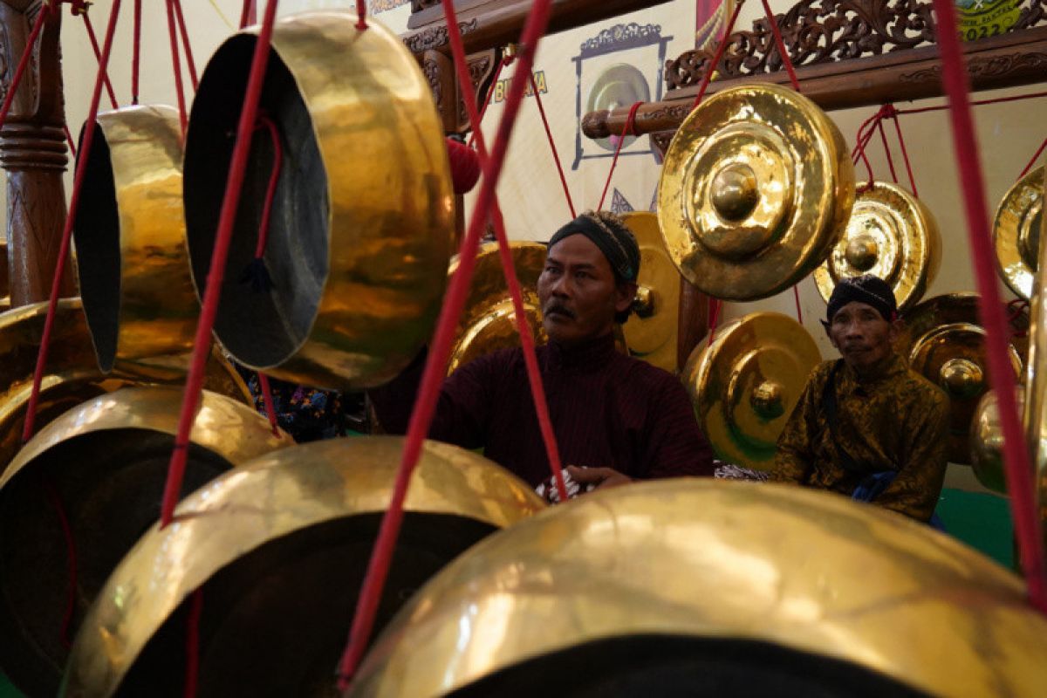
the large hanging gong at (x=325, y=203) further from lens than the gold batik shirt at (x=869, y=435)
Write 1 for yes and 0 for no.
0
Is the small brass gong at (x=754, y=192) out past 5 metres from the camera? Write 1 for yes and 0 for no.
0
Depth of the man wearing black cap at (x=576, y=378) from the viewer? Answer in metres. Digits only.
2.72
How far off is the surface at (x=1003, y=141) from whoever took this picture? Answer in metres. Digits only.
4.68
